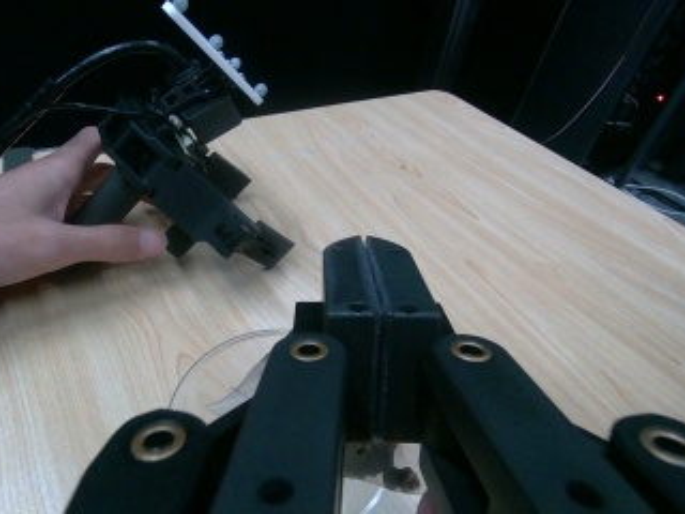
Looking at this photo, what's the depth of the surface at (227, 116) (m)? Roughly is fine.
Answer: ~0.26 m.
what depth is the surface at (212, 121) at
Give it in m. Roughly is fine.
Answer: ~0.26 m.
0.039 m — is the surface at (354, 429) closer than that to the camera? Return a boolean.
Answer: False
